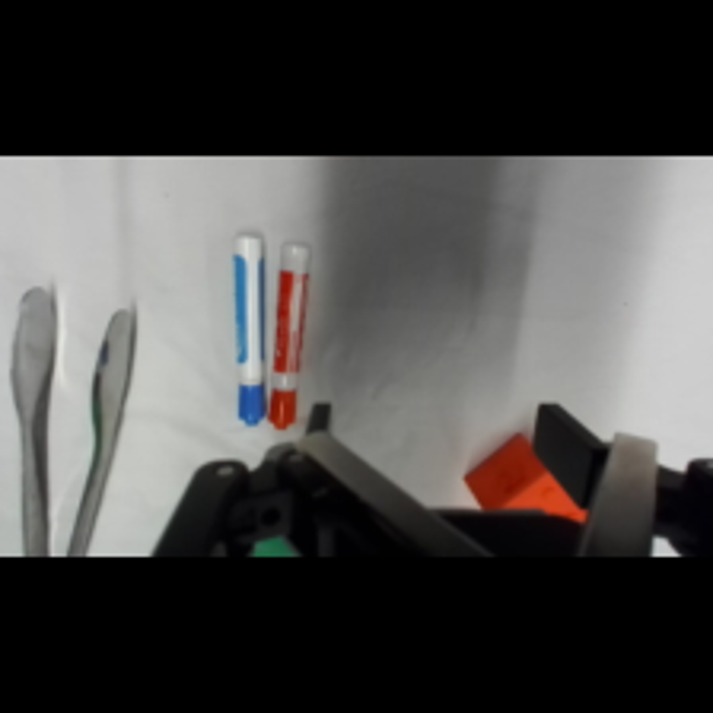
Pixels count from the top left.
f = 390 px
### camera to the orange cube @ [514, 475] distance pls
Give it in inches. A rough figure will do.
About 10 in.

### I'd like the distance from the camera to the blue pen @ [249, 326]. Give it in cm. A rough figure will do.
About 25 cm.

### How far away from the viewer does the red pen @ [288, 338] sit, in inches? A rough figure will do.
About 10 in.

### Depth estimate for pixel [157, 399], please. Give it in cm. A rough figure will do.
About 27 cm.

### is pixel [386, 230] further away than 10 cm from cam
Yes.

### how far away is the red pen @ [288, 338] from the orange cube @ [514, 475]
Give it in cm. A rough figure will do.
About 18 cm.

